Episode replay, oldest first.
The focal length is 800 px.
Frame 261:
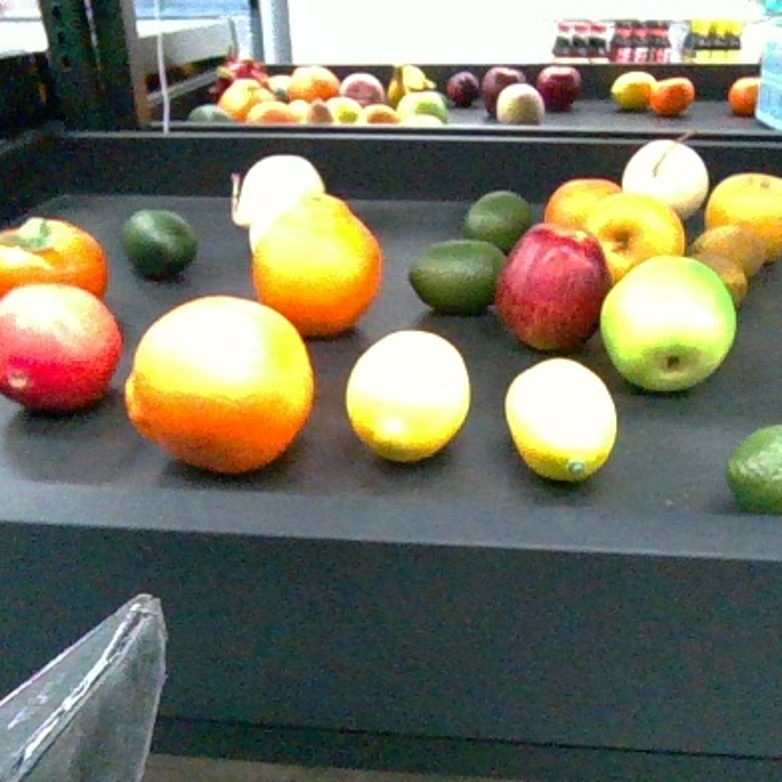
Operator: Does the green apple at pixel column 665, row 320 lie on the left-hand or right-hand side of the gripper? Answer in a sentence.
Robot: The green apple at pixel column 665, row 320 lies to the gripper's right.
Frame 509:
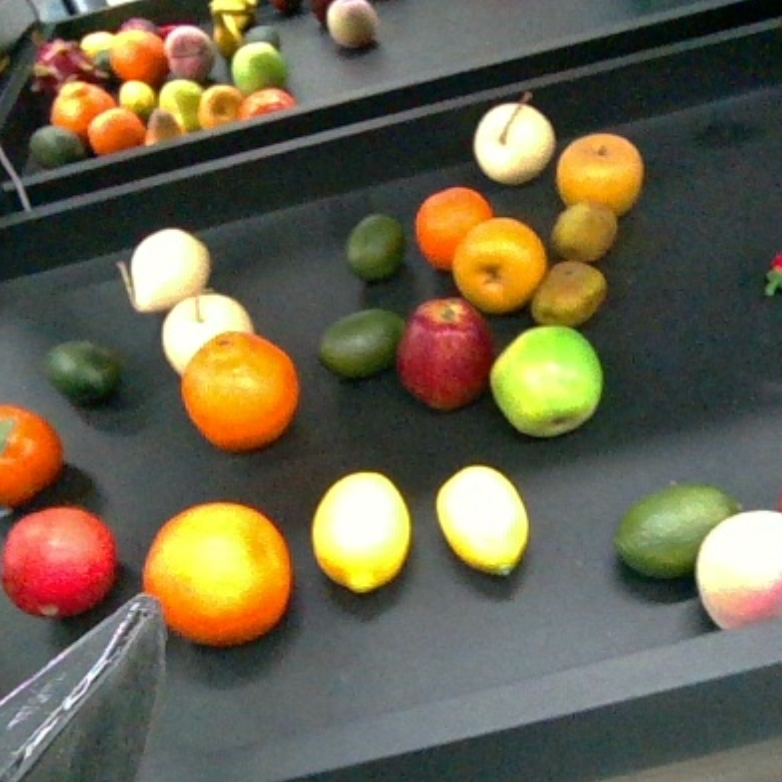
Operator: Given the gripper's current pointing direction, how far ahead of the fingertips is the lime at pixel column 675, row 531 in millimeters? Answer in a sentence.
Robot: The approach depth from the fingertips to the lime at pixel column 675, row 531 is about 333 mm.
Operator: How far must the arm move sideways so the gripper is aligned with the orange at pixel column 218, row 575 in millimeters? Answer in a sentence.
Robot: Relative to the jaws, the side-to-side position of the orange at pixel column 218, row 575 is 136 mm to the left.
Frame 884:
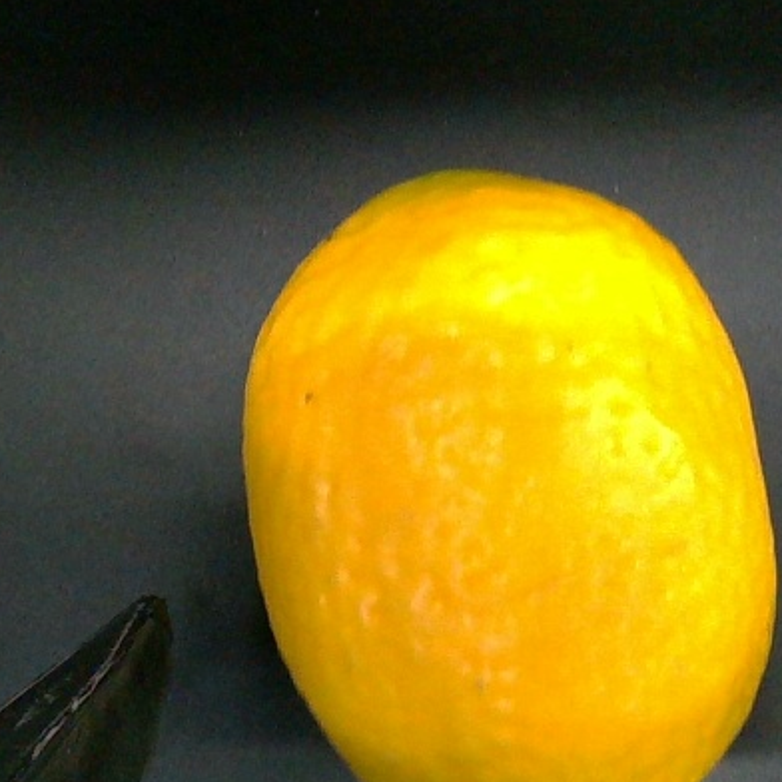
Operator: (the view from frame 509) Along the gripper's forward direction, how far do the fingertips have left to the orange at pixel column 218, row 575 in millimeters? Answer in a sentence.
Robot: Moving straight along its axis, the tool tip reaches the level of the orange at pixel column 218, row 575 after 326 mm.
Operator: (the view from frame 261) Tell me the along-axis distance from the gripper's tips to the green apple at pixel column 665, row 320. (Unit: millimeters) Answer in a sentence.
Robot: Along where the gripper points, the separation between its tips and the green apple at pixel column 665, row 320 is 394 mm.
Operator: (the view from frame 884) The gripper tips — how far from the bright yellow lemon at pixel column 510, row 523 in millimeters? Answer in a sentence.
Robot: The Euclidean distance from the gripper fingertips to the bright yellow lemon at pixel column 510, row 523 is 34 mm.
